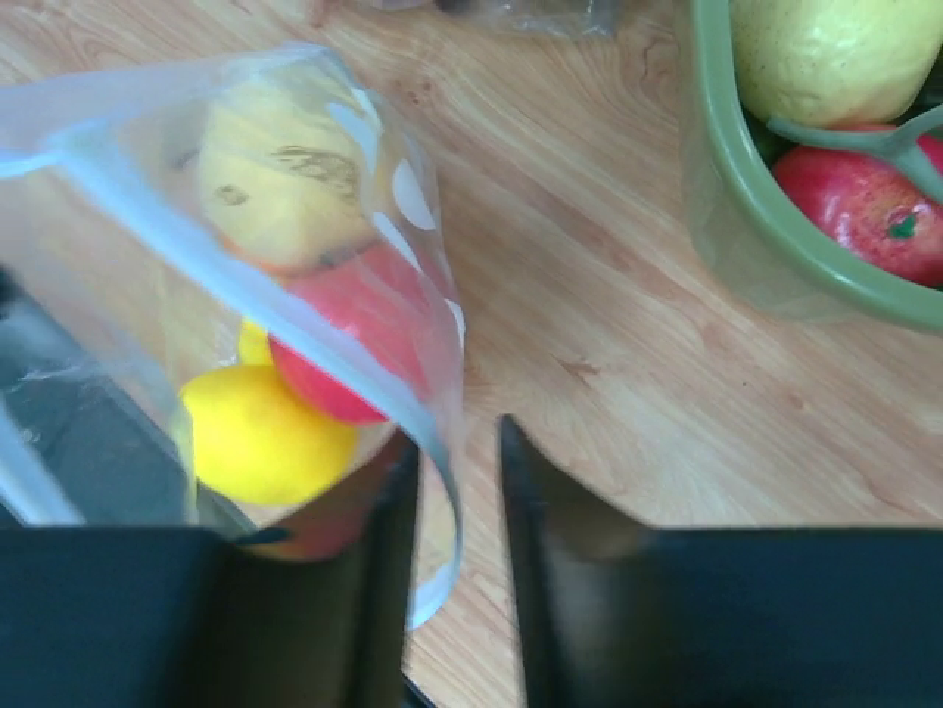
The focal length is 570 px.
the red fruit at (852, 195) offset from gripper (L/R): 14.4 cm to the right
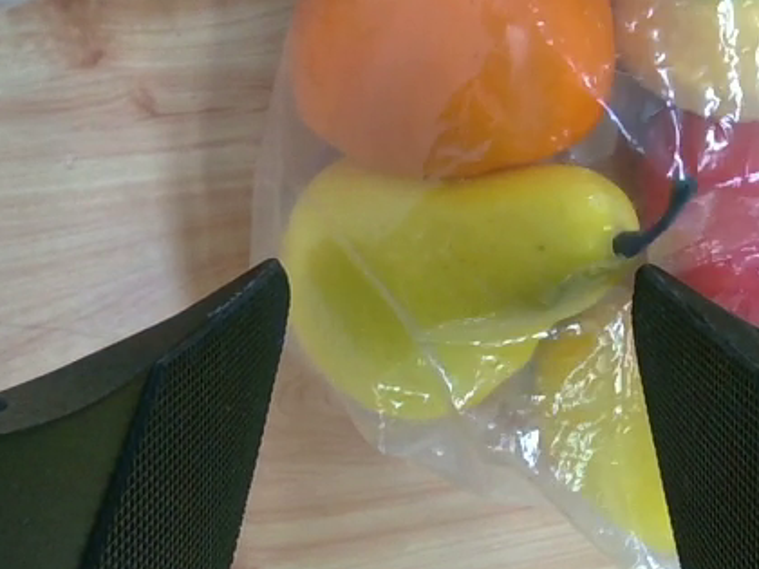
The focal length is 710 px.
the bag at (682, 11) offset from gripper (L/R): 4.6 cm to the right
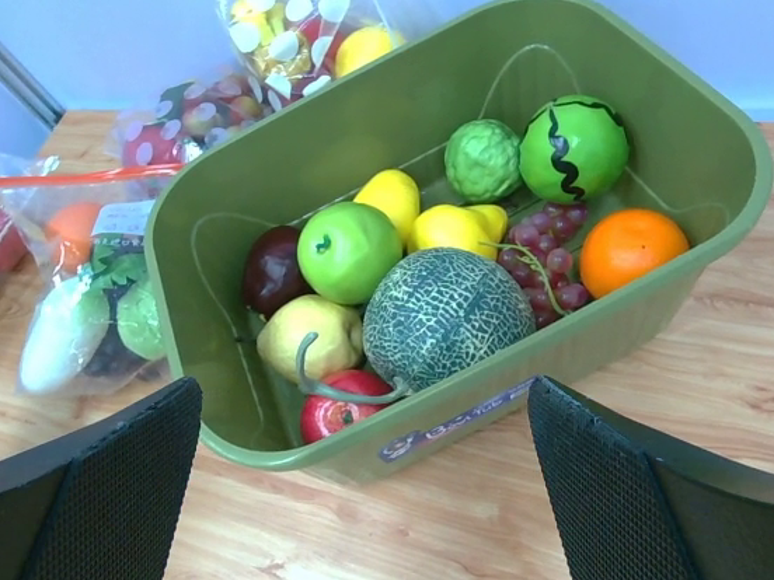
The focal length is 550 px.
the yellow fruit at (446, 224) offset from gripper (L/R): 6.1 cm to the right
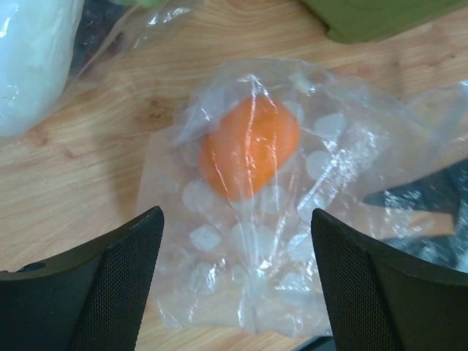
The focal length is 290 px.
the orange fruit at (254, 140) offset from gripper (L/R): 1.1 cm to the right
